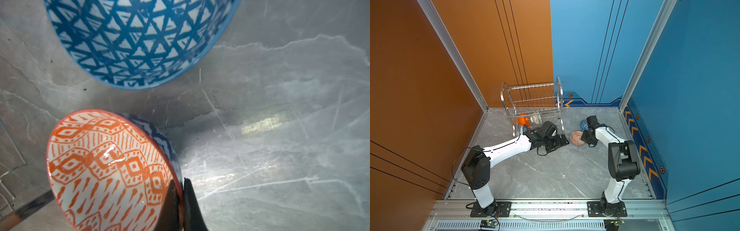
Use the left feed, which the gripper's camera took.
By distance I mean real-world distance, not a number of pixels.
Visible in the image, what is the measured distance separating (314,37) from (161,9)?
0.387 ft

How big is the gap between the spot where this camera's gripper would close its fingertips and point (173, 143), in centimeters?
4.7

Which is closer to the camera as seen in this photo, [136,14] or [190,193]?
[190,193]

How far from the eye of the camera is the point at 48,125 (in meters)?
0.179

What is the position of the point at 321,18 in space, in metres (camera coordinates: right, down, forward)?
(0.100, -0.062, 0.091)

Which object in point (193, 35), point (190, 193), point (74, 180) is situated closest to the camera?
point (190, 193)

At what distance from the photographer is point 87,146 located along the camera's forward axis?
0.123 metres

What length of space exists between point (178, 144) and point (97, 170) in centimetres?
8.4

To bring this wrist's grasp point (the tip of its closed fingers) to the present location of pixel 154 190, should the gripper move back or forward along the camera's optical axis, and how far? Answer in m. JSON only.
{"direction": "forward", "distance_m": 0.035}

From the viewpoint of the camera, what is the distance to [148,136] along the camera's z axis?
0.077m

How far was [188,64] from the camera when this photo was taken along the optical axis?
2.53 inches

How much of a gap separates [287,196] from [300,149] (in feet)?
0.142

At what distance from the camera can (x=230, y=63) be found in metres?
0.111

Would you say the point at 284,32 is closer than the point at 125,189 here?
Yes

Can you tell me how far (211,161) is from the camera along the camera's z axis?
130 millimetres

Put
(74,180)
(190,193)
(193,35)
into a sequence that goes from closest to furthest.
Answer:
(190,193)
(193,35)
(74,180)

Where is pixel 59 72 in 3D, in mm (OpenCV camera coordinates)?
(-149, -45, 158)

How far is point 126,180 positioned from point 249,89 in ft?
0.477

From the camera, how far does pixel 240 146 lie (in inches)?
4.74

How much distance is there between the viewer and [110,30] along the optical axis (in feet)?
0.348

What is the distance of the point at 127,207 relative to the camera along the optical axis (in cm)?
12.4

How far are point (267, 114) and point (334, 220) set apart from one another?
104mm

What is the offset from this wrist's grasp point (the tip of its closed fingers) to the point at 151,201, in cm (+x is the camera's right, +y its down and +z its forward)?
(-2.7, 3.1, 3.1)

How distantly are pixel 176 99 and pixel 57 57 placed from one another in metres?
0.154

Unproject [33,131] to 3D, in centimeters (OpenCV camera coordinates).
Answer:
(-21.6, 2.7, 19.0)

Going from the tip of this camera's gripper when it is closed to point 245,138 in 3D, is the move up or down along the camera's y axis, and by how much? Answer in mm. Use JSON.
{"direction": "up", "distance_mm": 27}
